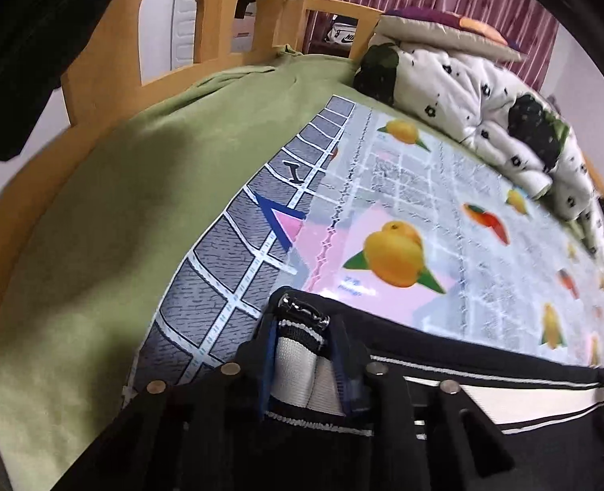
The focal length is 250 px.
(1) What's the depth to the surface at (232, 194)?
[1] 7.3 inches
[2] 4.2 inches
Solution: 1
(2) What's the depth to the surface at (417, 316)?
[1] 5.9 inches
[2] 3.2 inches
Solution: 1
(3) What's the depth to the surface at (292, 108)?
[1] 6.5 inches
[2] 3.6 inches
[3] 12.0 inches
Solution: 3
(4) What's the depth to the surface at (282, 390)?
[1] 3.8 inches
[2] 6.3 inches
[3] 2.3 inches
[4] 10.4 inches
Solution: 1
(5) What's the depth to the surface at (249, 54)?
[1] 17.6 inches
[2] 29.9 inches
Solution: 1
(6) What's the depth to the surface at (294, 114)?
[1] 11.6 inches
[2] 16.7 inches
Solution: 1
